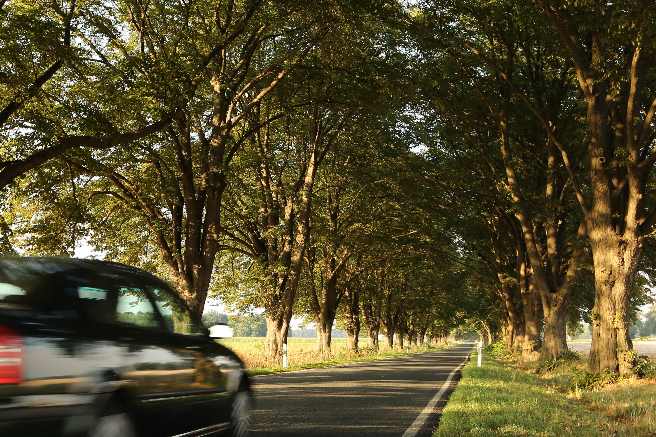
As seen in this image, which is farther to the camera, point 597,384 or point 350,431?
point 597,384

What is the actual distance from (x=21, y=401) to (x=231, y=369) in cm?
269

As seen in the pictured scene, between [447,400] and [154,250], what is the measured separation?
660 inches

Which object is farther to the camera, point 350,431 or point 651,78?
point 651,78

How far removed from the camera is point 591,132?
13.9m

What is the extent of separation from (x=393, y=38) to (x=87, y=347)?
17.0m

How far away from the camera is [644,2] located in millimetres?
9157

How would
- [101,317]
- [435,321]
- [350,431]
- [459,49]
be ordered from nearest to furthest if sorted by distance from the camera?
1. [101,317]
2. [350,431]
3. [459,49]
4. [435,321]

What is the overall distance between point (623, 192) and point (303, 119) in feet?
41.5

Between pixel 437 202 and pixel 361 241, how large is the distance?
17.4 feet

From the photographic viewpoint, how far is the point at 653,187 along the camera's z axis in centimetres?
1825

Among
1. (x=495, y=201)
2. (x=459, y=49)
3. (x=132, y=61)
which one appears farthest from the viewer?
(x=495, y=201)

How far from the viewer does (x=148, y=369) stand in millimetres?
4827

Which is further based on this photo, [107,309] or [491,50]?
[491,50]

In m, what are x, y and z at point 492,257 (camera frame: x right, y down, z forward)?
(8.45, 1.95, 32.61)

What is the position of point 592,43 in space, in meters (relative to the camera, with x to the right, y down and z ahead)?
(5.91, -3.91, 13.82)

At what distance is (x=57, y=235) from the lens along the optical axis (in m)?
18.6

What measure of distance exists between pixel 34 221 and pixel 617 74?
1680 cm

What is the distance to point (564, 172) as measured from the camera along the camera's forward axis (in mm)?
19889

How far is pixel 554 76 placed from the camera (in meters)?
19.1

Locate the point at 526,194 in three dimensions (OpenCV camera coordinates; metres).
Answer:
(6.74, -0.84, 21.47)

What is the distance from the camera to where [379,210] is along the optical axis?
28.7 m

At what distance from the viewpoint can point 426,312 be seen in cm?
6952
